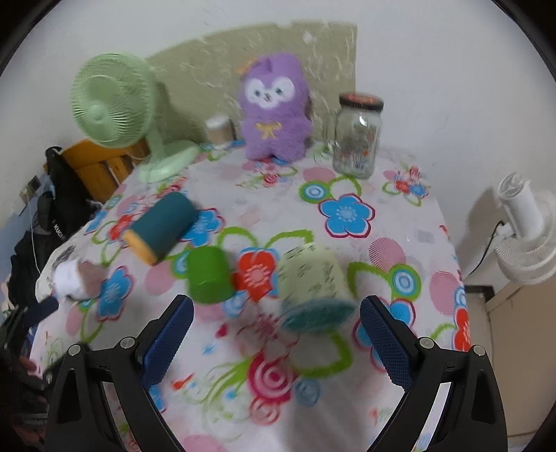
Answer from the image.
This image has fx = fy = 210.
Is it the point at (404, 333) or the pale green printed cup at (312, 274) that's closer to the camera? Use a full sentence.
Out of the point at (404, 333) and the pale green printed cup at (312, 274), closest to the camera is the point at (404, 333).
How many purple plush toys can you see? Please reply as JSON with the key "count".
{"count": 1}
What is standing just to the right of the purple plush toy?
A clear jar with a dark lid is standing to the right of the plush toy.
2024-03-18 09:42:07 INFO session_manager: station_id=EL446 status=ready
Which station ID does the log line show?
The log line shows the station ID EL446.
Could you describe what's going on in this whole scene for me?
A table with a colourful floral covering holds a handful of household items, including a green fan, a purple plush toy, a clear jar with a dark lid and a few cups. Dark gripper fingers reach in from the bottom of the view. A pale chair back stands behind the table, and more objects and cables are partly visible at the sides.
